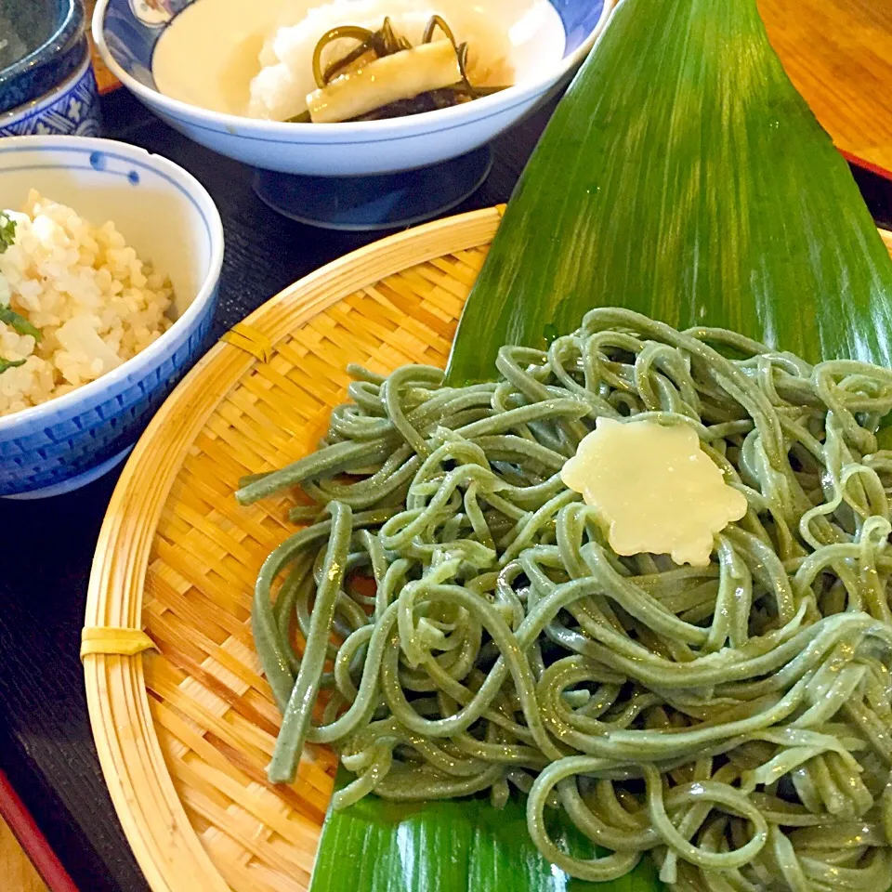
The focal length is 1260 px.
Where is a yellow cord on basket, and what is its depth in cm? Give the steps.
Location: (114, 641)
Edges: (81, 640), (154, 642)
Span in pixels = √((154 - 81)² + (642 - 640)²) = 73 px
True span ≈ 1.6 cm
Distance from the camera = focal length · true span / span in pixels = 1260 · 1.6 / 73 = 27.6 cm
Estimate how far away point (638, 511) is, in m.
0.28
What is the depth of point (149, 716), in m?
0.27
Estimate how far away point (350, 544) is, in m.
0.30
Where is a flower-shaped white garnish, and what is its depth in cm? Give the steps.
Location: (653, 489)
Edges: (579, 444), (720, 530)
Span in pixels = √((720 - 579)² + (530 - 444)²) = 165 px
True span ≈ 3.7 cm
Distance from the camera = focal length · true span / span in pixels = 1260 · 3.7 / 165 = 28.3 cm
